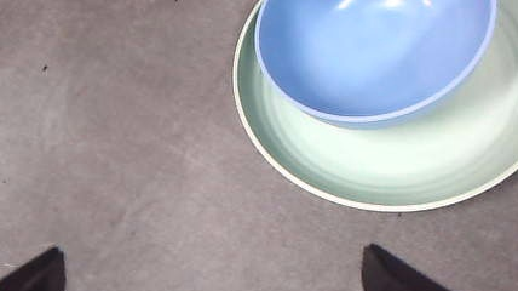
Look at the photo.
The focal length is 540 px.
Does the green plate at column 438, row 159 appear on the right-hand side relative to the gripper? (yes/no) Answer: Yes
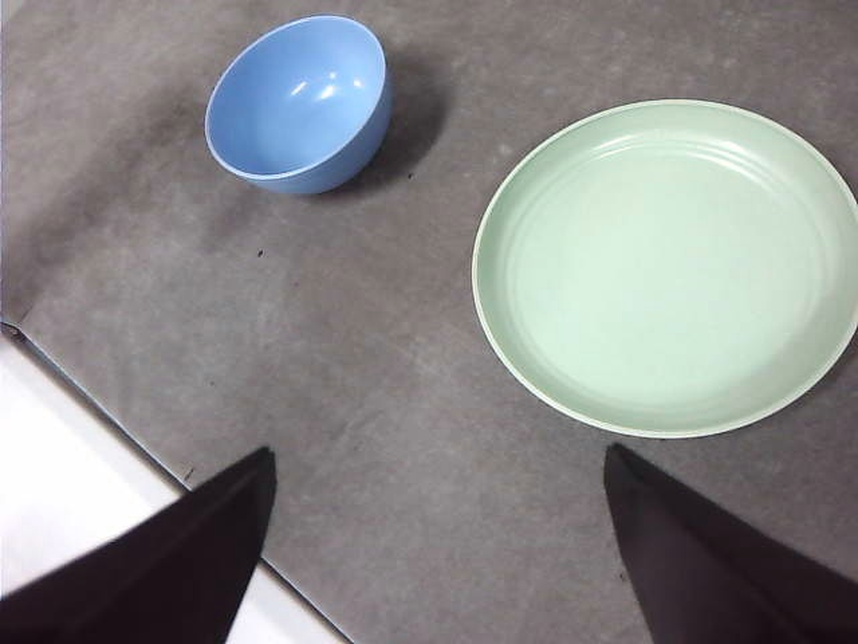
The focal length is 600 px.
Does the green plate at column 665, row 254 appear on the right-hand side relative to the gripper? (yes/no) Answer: Yes
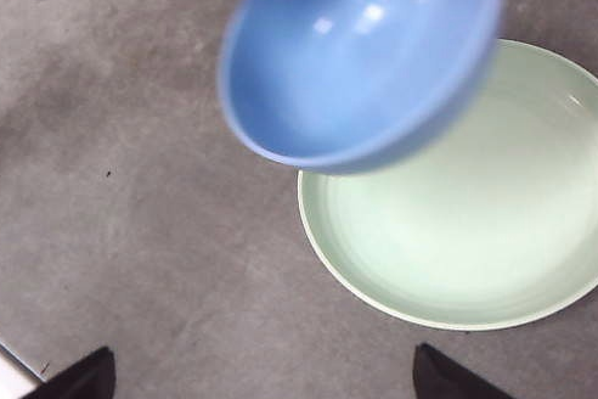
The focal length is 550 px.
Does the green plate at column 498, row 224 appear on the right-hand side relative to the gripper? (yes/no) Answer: Yes
